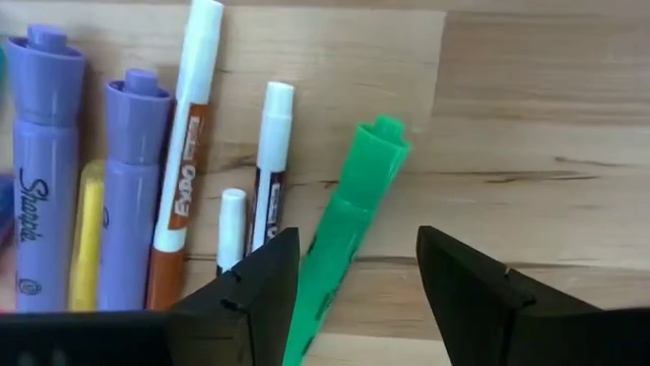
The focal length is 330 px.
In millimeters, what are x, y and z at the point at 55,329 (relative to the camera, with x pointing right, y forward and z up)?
(-30, 35, -16)

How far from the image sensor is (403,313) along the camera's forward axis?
145mm

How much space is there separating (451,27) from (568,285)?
0.112m

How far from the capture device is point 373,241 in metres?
0.131

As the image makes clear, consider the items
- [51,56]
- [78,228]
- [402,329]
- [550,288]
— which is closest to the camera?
[550,288]

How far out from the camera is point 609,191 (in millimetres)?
117

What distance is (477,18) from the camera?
3.88 inches

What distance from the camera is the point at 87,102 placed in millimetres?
117

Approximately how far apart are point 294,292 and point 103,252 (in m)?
0.080

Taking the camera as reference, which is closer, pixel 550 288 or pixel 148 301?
pixel 550 288

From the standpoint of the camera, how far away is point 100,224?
0.408 ft

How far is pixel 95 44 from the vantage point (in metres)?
0.109

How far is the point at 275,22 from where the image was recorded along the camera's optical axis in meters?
0.103

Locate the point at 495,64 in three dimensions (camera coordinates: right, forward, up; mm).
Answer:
(52, 103, 38)

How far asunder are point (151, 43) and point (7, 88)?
0.058m

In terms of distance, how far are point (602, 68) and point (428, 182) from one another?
0.063 meters

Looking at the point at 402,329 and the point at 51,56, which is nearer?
the point at 51,56

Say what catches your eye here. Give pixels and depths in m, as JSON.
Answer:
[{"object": "green marker", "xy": [350, 218], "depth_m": 0.114}]
